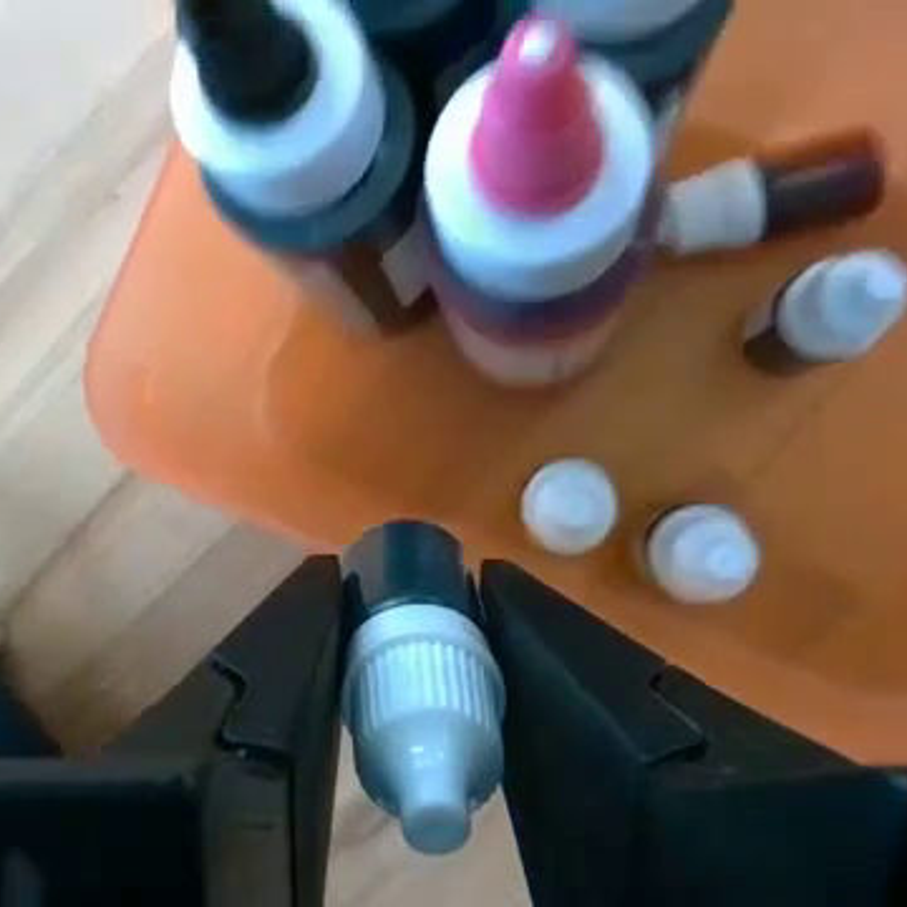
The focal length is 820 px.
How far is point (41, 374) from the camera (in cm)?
22.7
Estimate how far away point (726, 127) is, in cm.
19.2
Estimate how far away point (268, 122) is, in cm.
10.9
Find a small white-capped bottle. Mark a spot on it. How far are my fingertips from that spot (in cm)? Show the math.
Where the fingertips would meet: at (424, 602), depth ≈ 11.0 cm
Small white-capped bottle: at (411, 681), depth ≈ 7.9 cm
Forward = object depth - fingertip depth = 7.9 - 11.0 = -3.1 cm
Right of the fingertips ≈ -0.4 cm
Down from the fingertips ≈ 0.2 cm
Distance = √(forward² + right² + down²) = √((-3.1)² + (-0.4)² + 0.2²) = 3.1 cm
